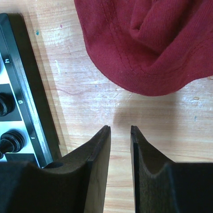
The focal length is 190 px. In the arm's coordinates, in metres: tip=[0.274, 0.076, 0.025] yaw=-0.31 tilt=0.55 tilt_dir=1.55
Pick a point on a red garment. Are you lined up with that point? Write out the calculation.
Red garment: at (190, 44)
Spot straight below the gripper: (122, 125)
Error right in the picture ≈ 0.041 m
Error up in the picture ≈ 0.066 m
Picture right, in the arm's axes = (cos(yaw), sin(yaw)) = (cos(-0.31), sin(-0.31)) = (0.952, -0.305)
Picture up, in the arm's axes = (-sin(yaw), cos(yaw)) = (0.305, 0.952)
Move = error right × picture right + error up × picture up = 0.041 × (0.952, -0.305) + 0.066 × (0.305, 0.952) = (0.059, 0.050) m
Target = tip + move = (0.274, 0.076) + (0.059, 0.050) = (0.333, 0.126) m
Length of the move = √(0.059² + 0.050²) = 0.077 m
Lined up (within 0.02 m)? 0.077 ≥ 0.02, so no
